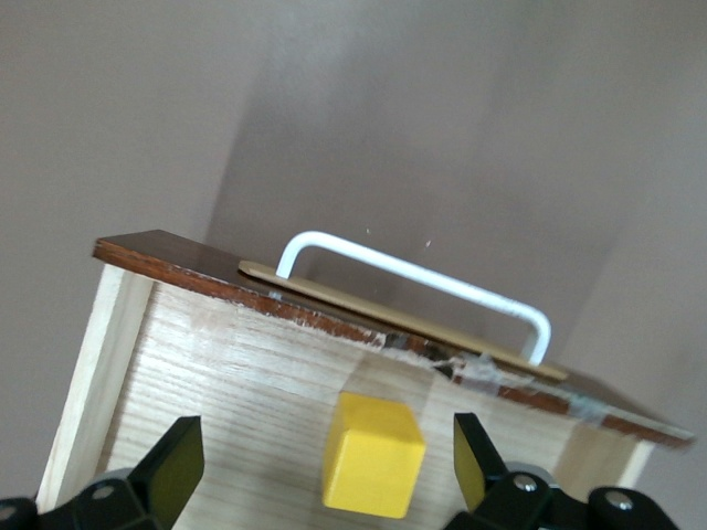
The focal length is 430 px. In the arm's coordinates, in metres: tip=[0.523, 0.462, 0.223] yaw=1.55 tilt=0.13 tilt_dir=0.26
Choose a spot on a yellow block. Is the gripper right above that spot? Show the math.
Yellow block: pixel (373, 452)
Going straight down, the gripper lands at: (332, 275)
Error right in the image: about 0.022 m
Error up in the image: about -0.060 m
Image right, in the arm's axes = (cos(yaw), sin(yaw)) = (cos(1.55), sin(1.55)) = (0.021, 1.000)
Image up, in the arm's axes = (-sin(yaw), cos(yaw)) = (-1.000, 0.021)
Move = error right * image right + error up * image up = 0.022 * (0.021, 1.000) + (-0.060) * (-1.000, 0.021) = (0.060, 0.021) m
Goal = tip + move = (0.523, 0.462) + (0.060, 0.021) = (0.583, 0.483) m
Length of the move = sqrt(0.060^2 + 0.021^2) = 0.064 m
Lined up (within 0.02 m)? 0.064 >= 0.02, so no
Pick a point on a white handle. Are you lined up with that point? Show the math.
White handle: pixel (536, 345)
Going straight down, the gripper lands at: (332, 275)
Error right in the image: about 0.121 m
Error up in the image: about -0.008 m
Image right, in the arm's axes = (cos(yaw), sin(yaw)) = (cos(1.55), sin(1.55)) = (0.021, 1.000)
Image up, in the arm's axes = (-sin(yaw), cos(yaw)) = (-1.000, 0.021)
Move = error right * image right + error up * image up = 0.121 * (0.021, 1.000) + (-0.008) * (-1.000, 0.021) = (0.011, 0.121) m
Goal = tip + move = (0.523, 0.462) + (0.011, 0.121) = (0.534, 0.583) m
Length of the move = sqrt(0.011^2 + 0.121^2) = 0.121 m
Lined up (within 0.02 m)? 0.121 >= 0.02, so no
